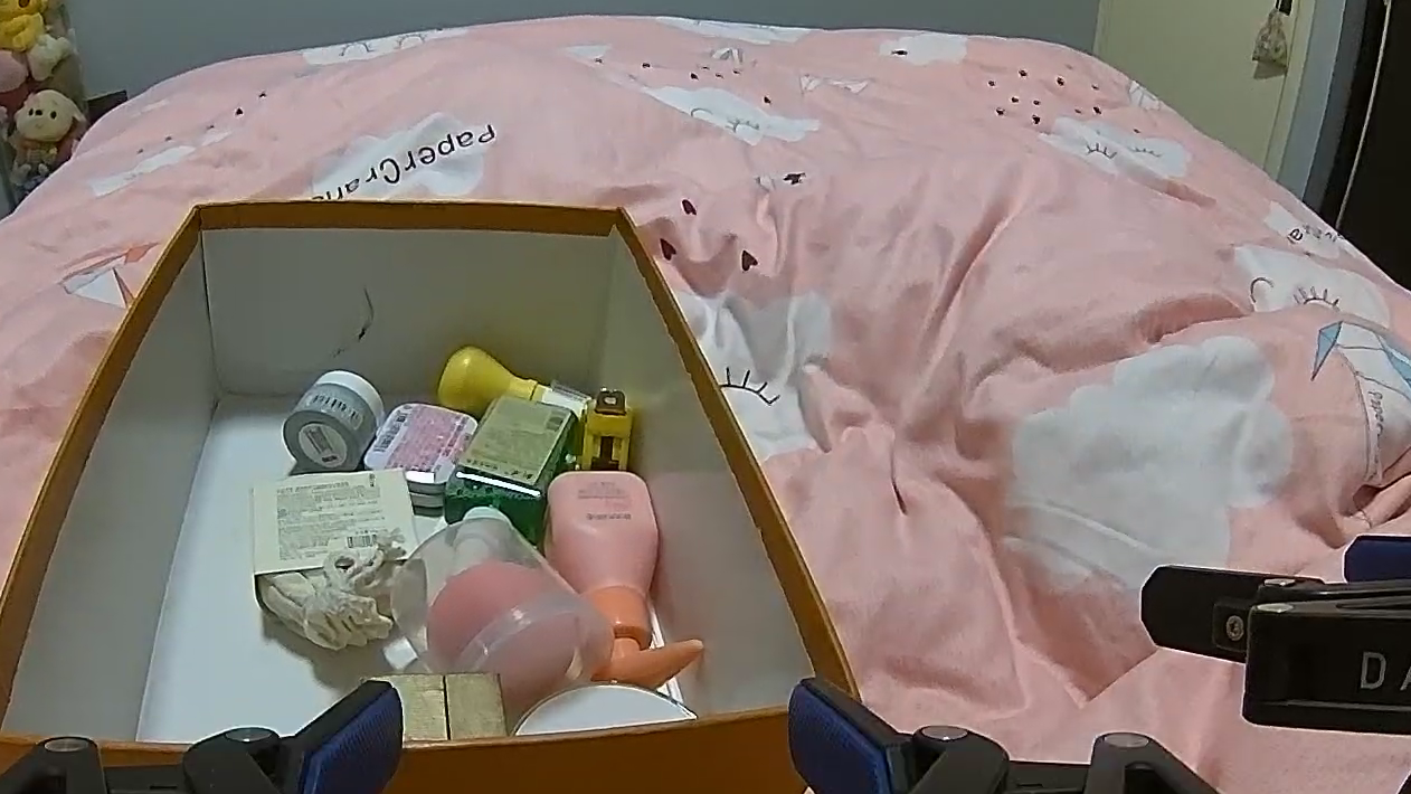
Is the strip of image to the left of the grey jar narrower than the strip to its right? yes
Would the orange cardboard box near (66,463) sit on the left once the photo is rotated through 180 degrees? no
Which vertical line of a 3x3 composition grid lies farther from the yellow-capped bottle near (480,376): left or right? right
